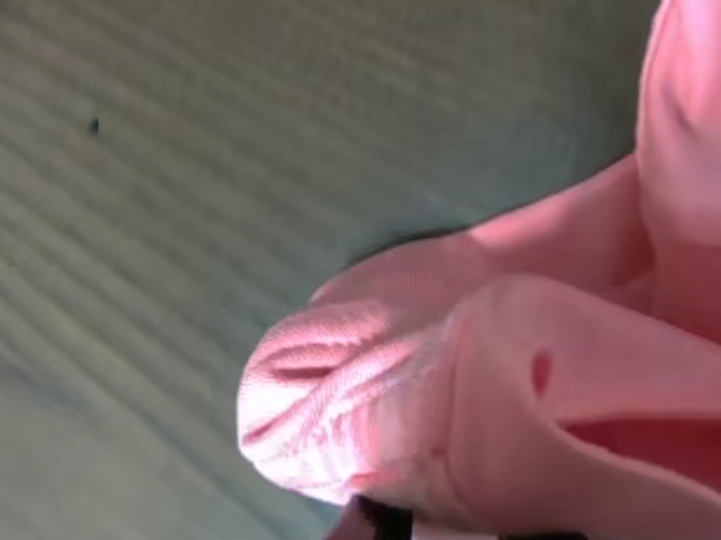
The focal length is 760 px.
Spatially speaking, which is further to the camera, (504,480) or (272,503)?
(272,503)

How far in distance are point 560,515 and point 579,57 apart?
0.06 meters

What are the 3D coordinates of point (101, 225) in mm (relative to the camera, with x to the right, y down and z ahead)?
(-45, -8, 141)

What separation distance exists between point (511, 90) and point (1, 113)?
0.326 ft

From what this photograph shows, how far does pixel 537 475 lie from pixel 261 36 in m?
0.08

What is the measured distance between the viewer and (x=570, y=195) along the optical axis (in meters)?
0.10

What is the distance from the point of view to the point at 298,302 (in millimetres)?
123

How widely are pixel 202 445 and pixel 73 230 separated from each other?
0.150ft

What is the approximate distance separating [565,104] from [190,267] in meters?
0.07

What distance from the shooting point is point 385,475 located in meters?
0.10

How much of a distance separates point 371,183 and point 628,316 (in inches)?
1.71

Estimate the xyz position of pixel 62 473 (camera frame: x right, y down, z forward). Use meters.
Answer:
(-0.056, 0.039, 0.153)

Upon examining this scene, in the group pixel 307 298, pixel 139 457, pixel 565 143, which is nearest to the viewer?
pixel 565 143

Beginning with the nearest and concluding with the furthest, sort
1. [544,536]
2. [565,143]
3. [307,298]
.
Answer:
[544,536]
[565,143]
[307,298]

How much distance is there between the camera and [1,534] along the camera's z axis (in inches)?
6.40

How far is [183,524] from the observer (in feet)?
0.46

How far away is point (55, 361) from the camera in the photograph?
0.492ft

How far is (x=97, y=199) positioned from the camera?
141 millimetres

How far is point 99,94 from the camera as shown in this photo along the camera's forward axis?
0.451ft

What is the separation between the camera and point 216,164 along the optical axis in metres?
0.13

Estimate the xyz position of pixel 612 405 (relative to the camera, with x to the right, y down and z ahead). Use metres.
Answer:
(0.030, 0.016, 0.089)

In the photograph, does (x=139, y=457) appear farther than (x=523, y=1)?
Yes

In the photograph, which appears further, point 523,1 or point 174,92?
point 174,92
